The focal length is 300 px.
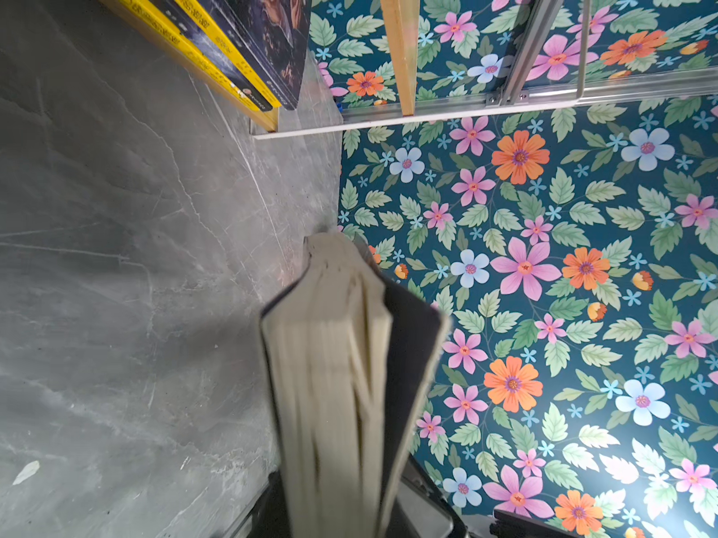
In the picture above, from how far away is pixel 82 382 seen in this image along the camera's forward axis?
0.198 metres

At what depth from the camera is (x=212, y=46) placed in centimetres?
22.7

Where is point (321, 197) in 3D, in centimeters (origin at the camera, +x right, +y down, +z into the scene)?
(-8.7, -14.7, 66.3)

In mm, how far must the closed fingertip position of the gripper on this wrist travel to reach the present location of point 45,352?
210

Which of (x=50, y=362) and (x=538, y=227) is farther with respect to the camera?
(x=538, y=227)

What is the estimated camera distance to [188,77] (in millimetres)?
282

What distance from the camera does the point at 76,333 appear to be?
194mm

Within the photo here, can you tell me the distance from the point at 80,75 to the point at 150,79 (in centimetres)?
6.1

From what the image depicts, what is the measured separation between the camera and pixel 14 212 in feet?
0.521

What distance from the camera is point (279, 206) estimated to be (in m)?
0.474

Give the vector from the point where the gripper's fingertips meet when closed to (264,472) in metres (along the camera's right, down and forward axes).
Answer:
(-0.143, 0.252, 0.371)

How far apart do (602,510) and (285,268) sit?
0.840 meters

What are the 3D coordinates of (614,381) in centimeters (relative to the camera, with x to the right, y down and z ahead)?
(55.1, 23.0, 70.1)

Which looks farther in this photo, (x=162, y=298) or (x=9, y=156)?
(x=162, y=298)

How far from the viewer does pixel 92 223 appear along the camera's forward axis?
0.658 feet

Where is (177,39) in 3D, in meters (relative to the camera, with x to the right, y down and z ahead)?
(-0.136, -0.160, 0.214)

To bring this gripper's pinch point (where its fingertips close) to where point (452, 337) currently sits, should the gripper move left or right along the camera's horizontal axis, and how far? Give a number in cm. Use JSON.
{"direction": "right", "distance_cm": 24.0}

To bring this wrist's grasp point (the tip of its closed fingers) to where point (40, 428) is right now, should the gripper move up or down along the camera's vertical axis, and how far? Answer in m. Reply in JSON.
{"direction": "down", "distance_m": 0.044}

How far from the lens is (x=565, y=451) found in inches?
28.17

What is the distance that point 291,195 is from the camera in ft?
1.685

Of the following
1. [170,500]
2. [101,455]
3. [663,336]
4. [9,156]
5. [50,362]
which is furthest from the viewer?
[663,336]

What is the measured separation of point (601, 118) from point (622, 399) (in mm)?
582

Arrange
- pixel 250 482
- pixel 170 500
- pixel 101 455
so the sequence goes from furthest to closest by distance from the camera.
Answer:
pixel 250 482, pixel 170 500, pixel 101 455

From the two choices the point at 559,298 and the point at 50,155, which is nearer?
the point at 50,155

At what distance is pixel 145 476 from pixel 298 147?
48.0cm

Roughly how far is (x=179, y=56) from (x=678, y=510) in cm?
109.7

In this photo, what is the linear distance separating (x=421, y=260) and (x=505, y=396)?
36.4cm
